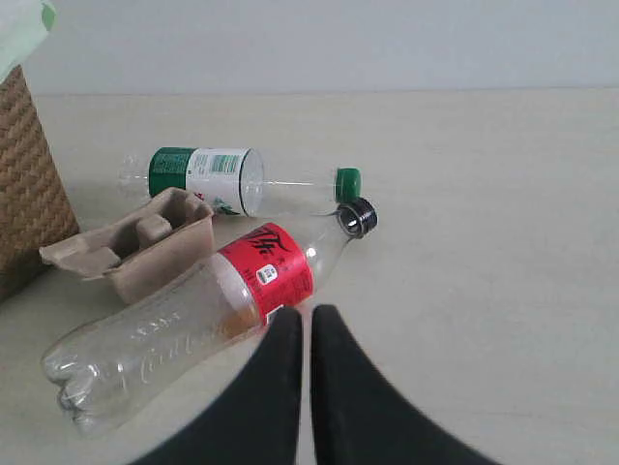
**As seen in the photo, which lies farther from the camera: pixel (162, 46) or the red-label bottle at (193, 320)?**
pixel (162, 46)

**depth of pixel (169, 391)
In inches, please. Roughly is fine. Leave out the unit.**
12

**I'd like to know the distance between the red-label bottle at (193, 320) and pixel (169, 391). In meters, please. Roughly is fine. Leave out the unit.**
0.05

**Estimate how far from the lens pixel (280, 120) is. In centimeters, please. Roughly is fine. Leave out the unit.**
62

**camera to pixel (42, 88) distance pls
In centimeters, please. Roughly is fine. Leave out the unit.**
78

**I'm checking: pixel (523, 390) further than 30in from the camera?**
no

